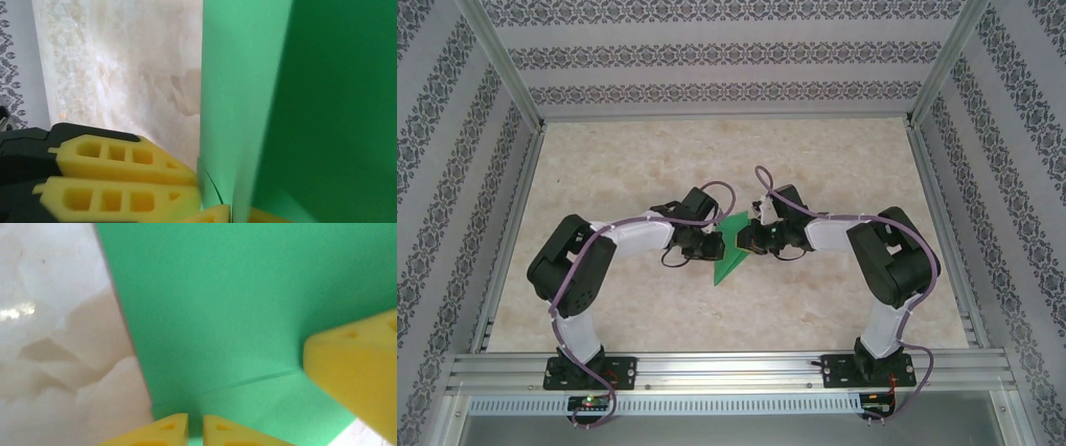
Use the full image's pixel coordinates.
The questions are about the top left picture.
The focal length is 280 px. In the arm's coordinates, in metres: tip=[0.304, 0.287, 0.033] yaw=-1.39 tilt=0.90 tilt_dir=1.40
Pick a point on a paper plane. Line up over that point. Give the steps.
Paper plane: at (303, 79)
Where the gripper would land: (270, 200)
Gap right in the image ≈ 0.013 m
Gap up in the image ≈ 0.045 m
Image right, in the arm's axes = (cos(yaw), sin(yaw)) = (cos(-1.39), sin(-1.39)) = (0.180, -0.984)
Image up, in the arm's axes = (-sin(yaw), cos(yaw)) = (0.984, 0.180)
Move = gap right · image right + gap up · image up = 0.013 · (0.180, -0.984) + 0.045 · (0.984, 0.180) = (0.047, -0.005) m
Target = tip + move = (0.304, 0.287) + (0.047, -0.005) = (0.351, 0.282) m
Length of the move = √(0.047² + (-0.005)²) = 0.047 m
Lined up to begin with (within 0.02 m)? 0.047 ≥ 0.02, so no
